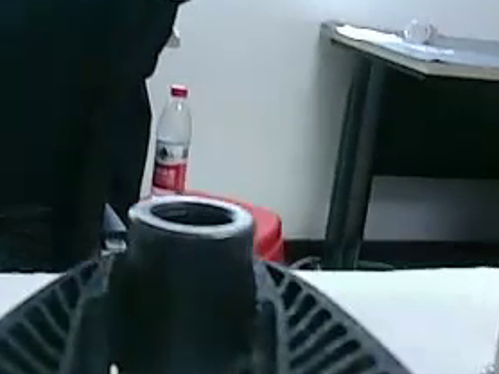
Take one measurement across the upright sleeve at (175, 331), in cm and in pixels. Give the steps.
True size ≈ 2.0 cm
Opposite edges: (119, 327), (253, 337)
Size in pixels = √((253 − 119)² + (337 − 327)²) = 134 px
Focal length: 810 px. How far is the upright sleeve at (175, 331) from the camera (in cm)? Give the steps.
Depth = focal length × true size ÷ size in pixels = 810 × 2.0 ÷ 134 = 12.1 cm
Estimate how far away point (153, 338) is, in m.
0.118
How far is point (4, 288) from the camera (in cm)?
38.1
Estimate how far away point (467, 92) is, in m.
1.819
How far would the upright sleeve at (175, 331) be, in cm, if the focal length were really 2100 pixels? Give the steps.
Depth = focal length × true size ÷ size in pixels = 2100 × 2.0 ÷ 134 = 31.3 cm
